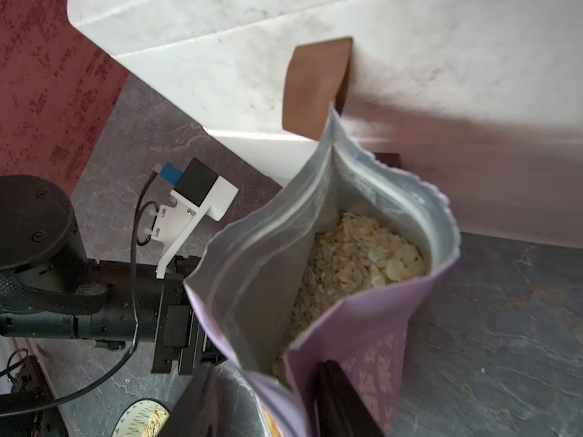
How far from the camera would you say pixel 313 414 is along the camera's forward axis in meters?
0.079

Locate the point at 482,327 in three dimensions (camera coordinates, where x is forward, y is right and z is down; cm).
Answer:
(24.2, 14.1, 7.5)

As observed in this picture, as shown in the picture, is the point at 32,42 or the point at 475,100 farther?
the point at 32,42

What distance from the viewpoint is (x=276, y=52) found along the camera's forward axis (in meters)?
0.110

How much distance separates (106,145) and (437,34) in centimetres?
67.9

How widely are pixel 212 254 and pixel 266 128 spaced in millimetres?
103

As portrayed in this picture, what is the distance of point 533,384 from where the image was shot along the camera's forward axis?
0.728ft

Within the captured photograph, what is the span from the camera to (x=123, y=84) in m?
0.691

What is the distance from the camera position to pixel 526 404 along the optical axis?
0.725 ft

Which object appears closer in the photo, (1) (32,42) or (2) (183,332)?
(2) (183,332)

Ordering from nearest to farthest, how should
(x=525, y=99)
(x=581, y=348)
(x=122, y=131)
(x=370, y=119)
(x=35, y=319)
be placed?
(x=525, y=99)
(x=370, y=119)
(x=35, y=319)
(x=581, y=348)
(x=122, y=131)

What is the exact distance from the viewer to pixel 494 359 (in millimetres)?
234

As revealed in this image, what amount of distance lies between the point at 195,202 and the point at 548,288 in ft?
0.866

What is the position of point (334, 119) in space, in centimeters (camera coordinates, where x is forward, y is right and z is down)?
(10.6, 1.4, -3.2)

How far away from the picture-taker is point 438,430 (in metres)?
0.238

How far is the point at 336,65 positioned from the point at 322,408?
96 mm

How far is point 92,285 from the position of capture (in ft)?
0.667

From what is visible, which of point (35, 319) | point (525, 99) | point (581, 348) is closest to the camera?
point (525, 99)

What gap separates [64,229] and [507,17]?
201mm

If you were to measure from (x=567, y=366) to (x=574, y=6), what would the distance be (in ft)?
0.750

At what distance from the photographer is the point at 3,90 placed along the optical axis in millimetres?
521

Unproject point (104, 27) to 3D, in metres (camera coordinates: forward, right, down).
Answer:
(0.126, -0.085, -0.080)

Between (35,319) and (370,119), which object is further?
(35,319)
